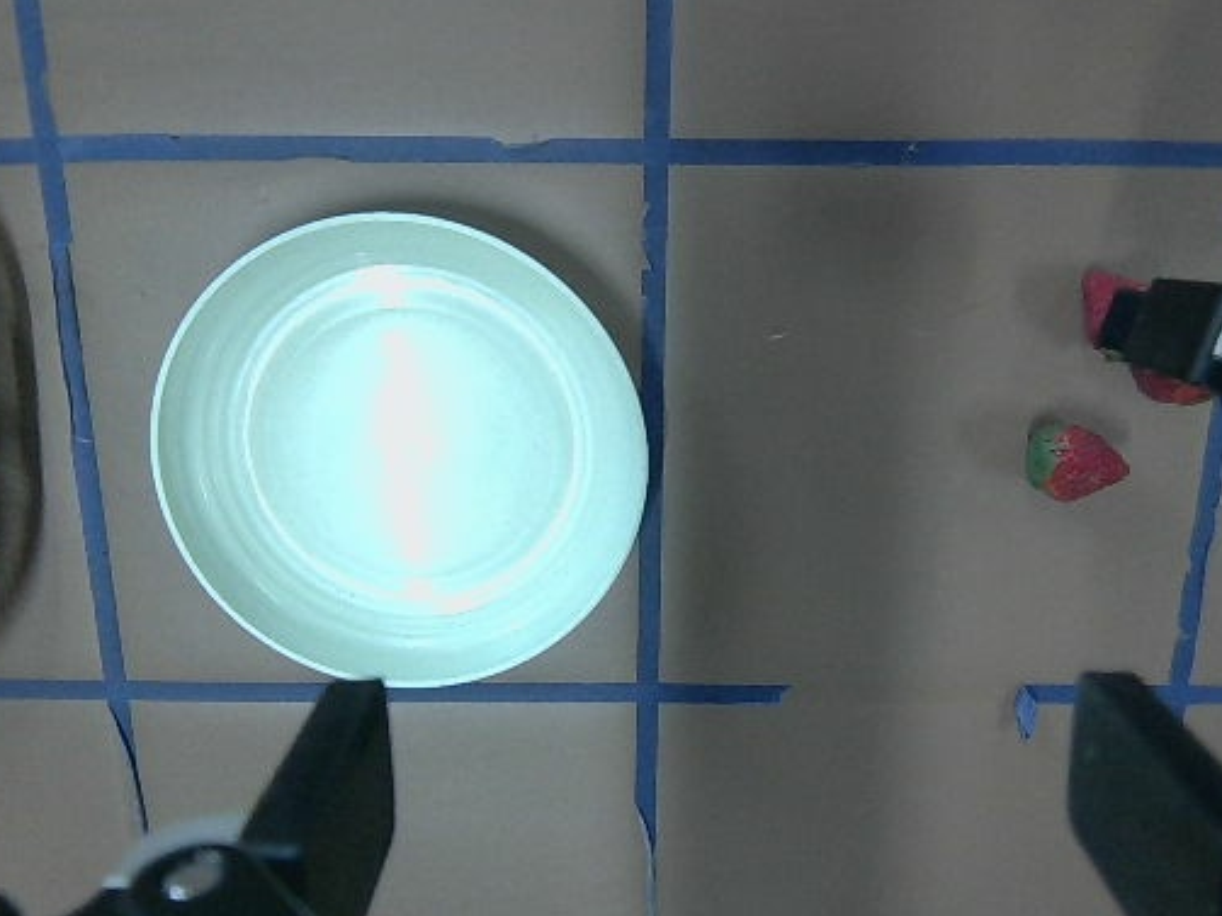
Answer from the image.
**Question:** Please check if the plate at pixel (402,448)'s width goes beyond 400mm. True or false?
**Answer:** false

